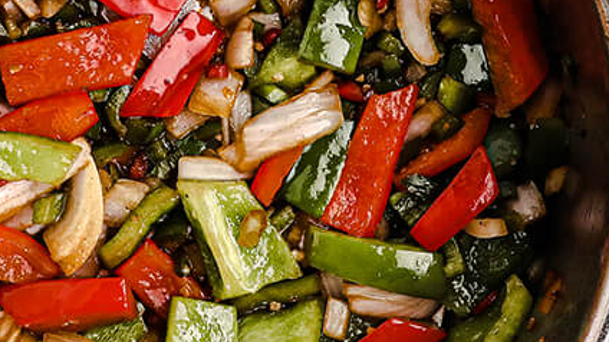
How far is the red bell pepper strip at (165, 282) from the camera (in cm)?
76.5
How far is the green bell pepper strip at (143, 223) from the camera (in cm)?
76.5
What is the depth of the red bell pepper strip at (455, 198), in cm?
76.6
